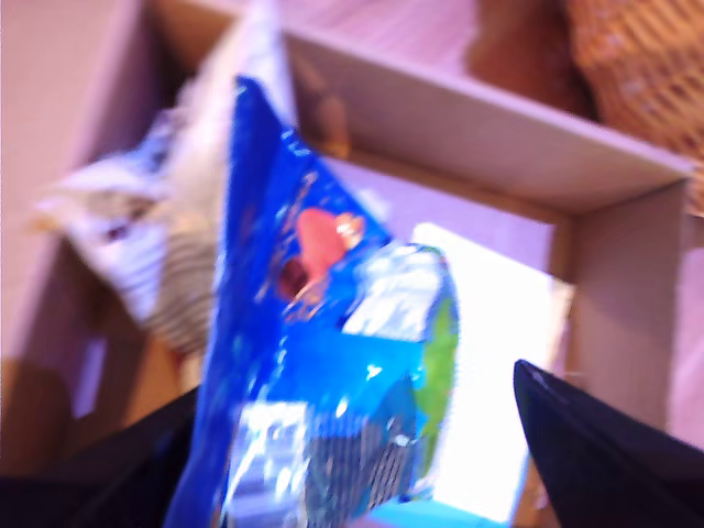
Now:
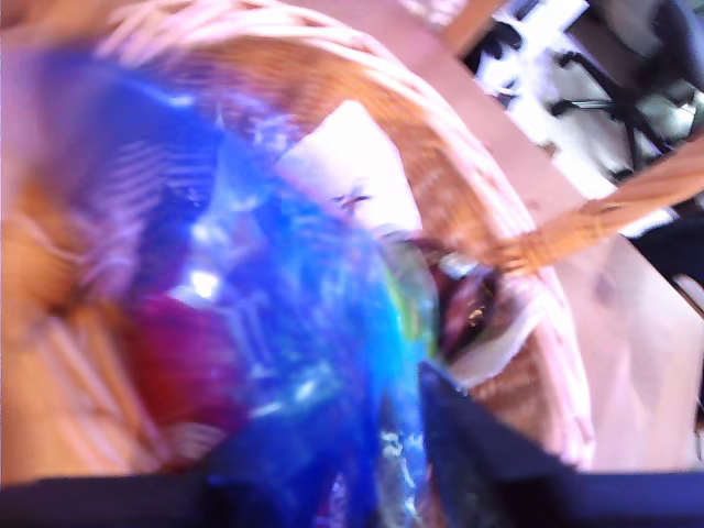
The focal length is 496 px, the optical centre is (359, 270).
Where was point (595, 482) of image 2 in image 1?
on the gripper
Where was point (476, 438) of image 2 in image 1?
on the gripper
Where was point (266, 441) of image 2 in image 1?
on the gripper
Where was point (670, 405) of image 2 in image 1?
out of view
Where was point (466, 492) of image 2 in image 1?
on the gripper
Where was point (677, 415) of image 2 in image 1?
out of view
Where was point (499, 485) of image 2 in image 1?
on the gripper
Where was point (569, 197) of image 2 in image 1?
out of view
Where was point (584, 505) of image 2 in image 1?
on the gripper
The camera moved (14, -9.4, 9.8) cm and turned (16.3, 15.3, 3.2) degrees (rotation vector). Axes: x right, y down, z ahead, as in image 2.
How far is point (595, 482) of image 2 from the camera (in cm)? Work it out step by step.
Match in image 1: it moves with the camera, so can't triangulate
Depth by eye: about 5.6 cm
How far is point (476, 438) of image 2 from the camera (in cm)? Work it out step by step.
Match in image 1: it moves with the camera, so can't triangulate
Depth by eye: about 8.9 cm
